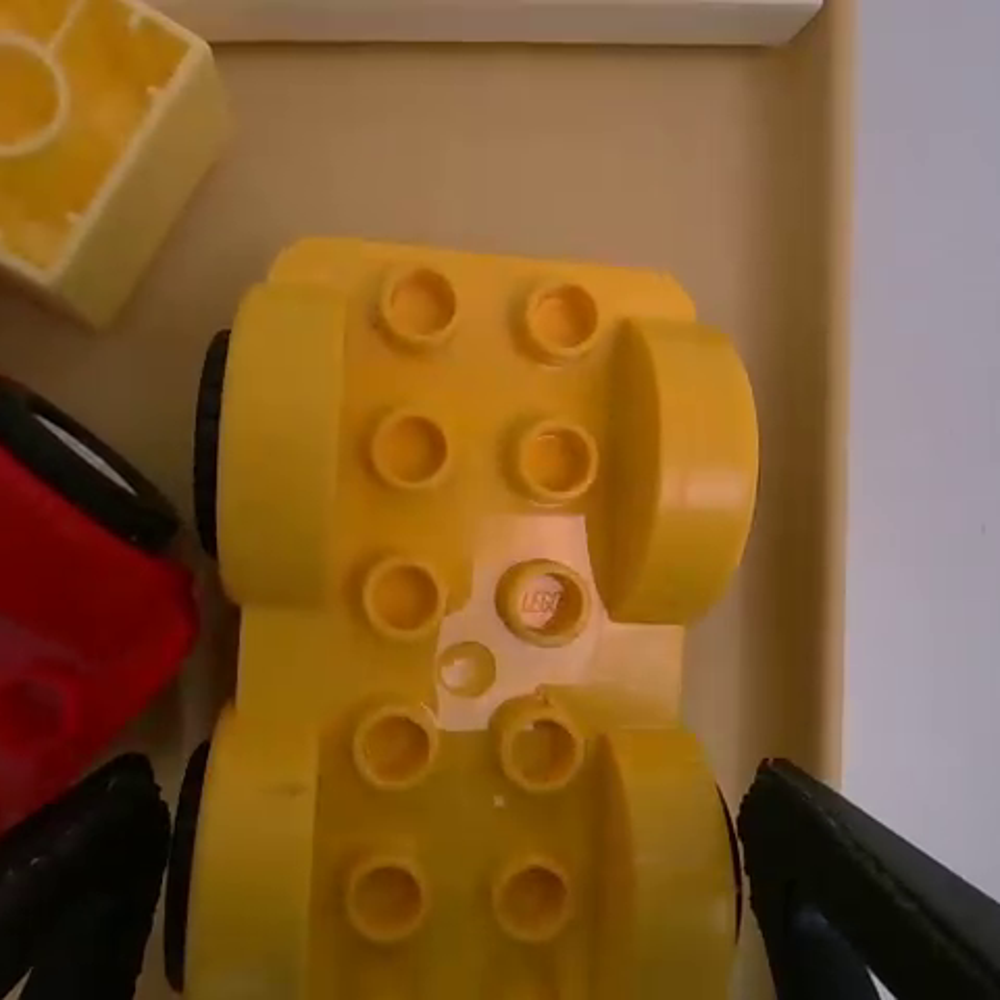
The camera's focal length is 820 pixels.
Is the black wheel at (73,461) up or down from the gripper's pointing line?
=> Up
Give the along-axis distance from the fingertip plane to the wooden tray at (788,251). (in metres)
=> Around 0.051 metres
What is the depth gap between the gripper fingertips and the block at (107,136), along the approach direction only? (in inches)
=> Around 1.0 inches
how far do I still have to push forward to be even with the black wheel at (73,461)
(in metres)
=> Around 0.008 metres
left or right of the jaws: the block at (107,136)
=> Left
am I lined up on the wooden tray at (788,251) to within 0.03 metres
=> Nope
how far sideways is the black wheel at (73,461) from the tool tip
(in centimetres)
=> 3.9 centimetres left
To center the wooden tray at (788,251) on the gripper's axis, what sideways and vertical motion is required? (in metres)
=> 0.049 metres right and 0.055 metres up
